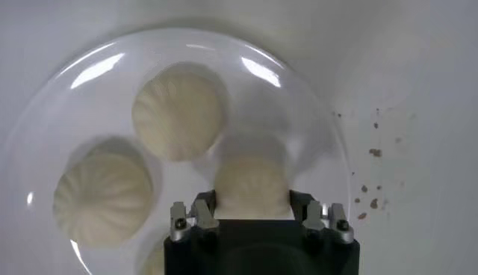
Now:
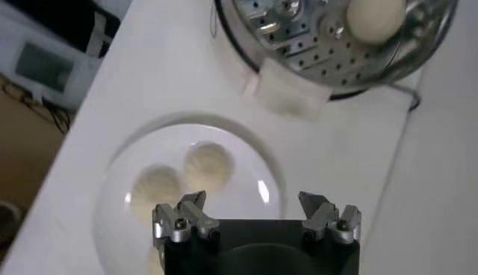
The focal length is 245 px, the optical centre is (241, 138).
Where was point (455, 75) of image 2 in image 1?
out of view
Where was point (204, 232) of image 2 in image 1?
on the gripper
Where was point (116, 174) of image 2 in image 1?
[21, 184]
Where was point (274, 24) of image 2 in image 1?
out of view
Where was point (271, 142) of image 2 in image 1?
[275, 30]
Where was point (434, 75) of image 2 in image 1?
out of view
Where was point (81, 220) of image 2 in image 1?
out of view
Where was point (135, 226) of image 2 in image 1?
[99, 257]
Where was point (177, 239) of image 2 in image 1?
on the gripper
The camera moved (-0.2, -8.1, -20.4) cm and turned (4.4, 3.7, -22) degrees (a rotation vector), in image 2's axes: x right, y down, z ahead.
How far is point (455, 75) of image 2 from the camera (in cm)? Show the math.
In image 1: out of view, so can't triangulate
Depth ≈ 47.3 cm
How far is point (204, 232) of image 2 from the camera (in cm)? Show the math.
In image 1: it moves with the camera, so can't triangulate
Depth ≈ 14.4 cm
